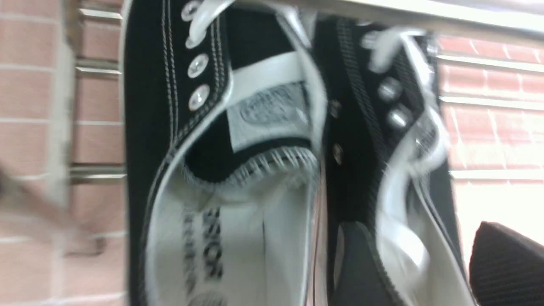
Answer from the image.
So which is further, the surface at column 475, row 160 or the surface at column 41, row 189?
(a) the surface at column 475, row 160 (b) the surface at column 41, row 189
=> a
how far away is the surface at column 41, row 189 from the surface at column 102, row 176
(a) 3.0 inches (b) 1.5 inches
=> b
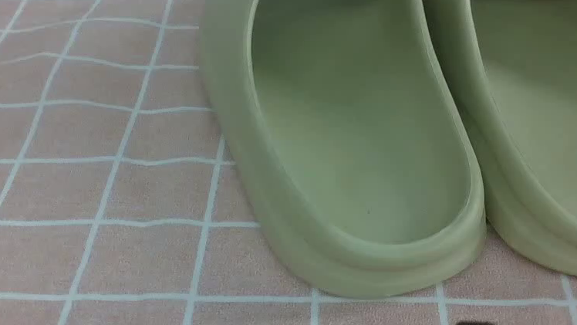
So which is further, the surface at column 477, row 118 or the surface at column 464, row 231?
(a) the surface at column 464, row 231 (b) the surface at column 477, row 118
=> b
how far away is the surface at column 554, row 136 from the surface at column 42, row 130
(a) 9.7 inches (b) 4.8 inches (c) 6.8 inches
=> a
